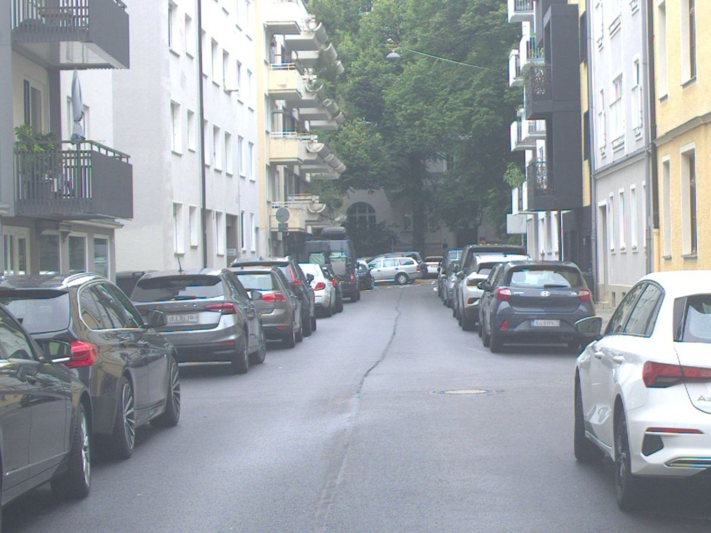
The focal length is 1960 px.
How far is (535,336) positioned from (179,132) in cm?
2298

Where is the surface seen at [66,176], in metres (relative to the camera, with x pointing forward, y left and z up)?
(33.64, 4.93, 1.54)

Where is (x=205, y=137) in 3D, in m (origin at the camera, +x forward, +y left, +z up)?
(57.55, 4.39, 3.73)

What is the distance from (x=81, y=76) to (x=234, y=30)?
28102 millimetres

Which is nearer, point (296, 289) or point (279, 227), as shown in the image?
point (296, 289)

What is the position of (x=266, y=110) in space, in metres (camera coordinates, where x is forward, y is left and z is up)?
(74.80, 3.40, 5.91)

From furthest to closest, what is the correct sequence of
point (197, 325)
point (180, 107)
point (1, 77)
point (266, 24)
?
1. point (266, 24)
2. point (180, 107)
3. point (1, 77)
4. point (197, 325)

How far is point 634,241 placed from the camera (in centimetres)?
5016

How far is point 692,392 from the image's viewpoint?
436 inches

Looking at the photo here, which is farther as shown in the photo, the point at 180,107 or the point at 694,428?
the point at 180,107

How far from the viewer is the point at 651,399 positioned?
37.1 ft

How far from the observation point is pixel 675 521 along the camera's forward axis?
441 inches

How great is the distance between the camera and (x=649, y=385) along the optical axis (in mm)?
11250

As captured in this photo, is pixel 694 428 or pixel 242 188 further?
pixel 242 188

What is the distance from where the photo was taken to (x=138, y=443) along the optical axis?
49.1 feet

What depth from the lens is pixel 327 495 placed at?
12.3 meters

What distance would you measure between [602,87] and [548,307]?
27.9 m

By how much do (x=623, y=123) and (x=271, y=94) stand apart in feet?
94.1

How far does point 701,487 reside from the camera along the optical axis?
10.9 metres

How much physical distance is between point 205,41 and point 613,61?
12.8m

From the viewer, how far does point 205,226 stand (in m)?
57.5

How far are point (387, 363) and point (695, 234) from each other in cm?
1350

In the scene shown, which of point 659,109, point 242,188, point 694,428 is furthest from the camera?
point 242,188
